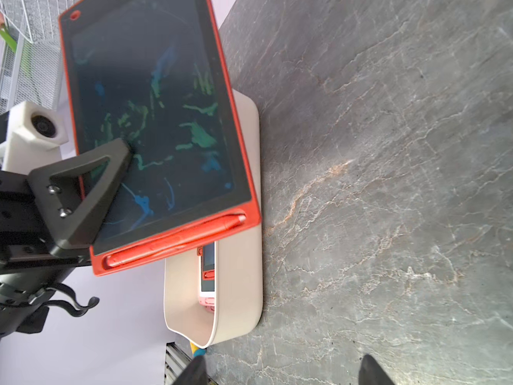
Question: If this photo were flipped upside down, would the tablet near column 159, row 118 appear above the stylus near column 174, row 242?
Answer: no

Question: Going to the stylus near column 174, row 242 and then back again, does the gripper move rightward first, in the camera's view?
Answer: no

